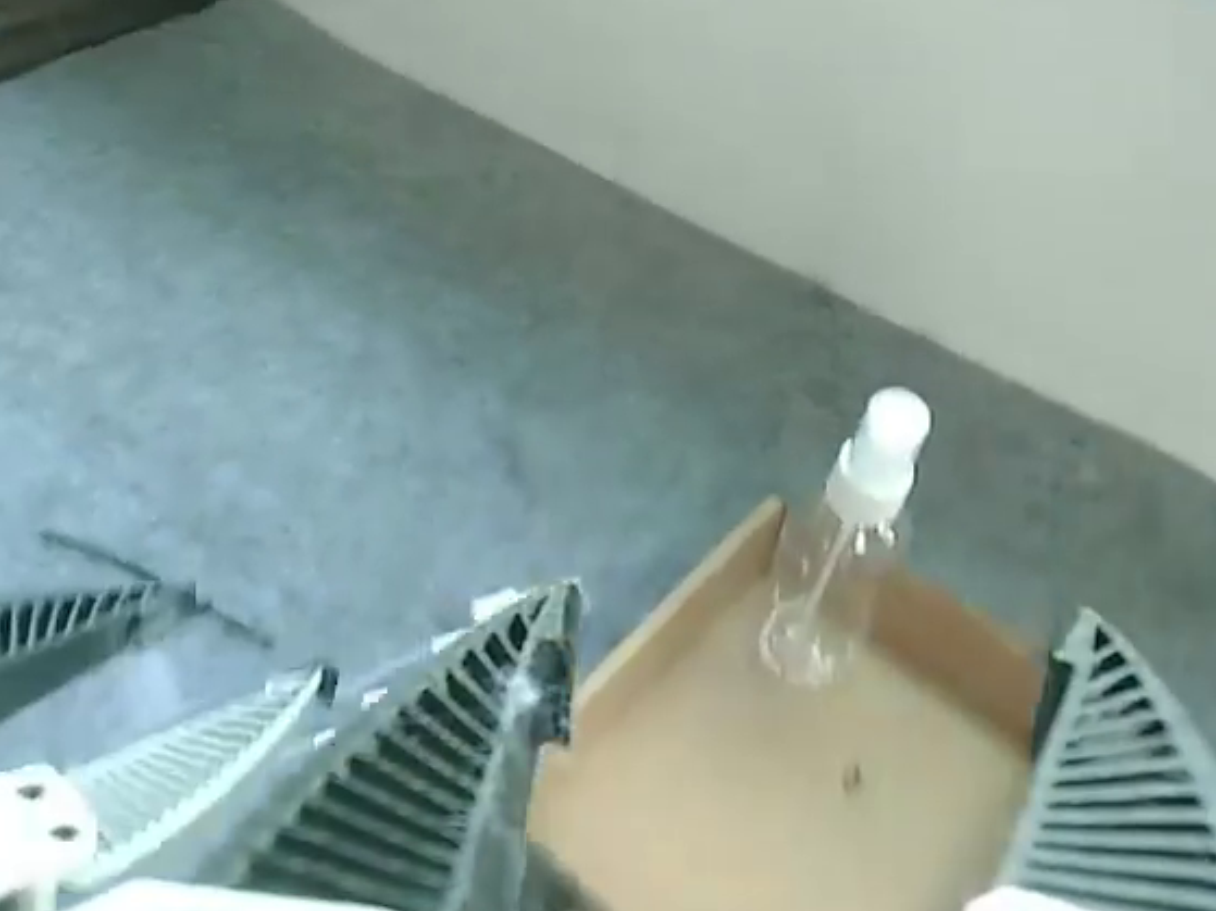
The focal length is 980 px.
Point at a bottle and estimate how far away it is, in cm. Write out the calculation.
Position in the image: (838, 548)
Edge pixels: (789, 518), (897, 550)
Apparent size = sqrt((897 - 789)**2 + (550 - 518)**2) = 113 px
Actual size ~ 3.6 cm
Distance = focal length * actual size / apparent size = 980 * 3.6 / 113 = 31.2 cm
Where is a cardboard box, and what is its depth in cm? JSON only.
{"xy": [727, 805], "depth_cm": 33.2}
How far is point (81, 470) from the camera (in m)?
0.402
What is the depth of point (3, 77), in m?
0.581
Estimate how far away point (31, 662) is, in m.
0.193
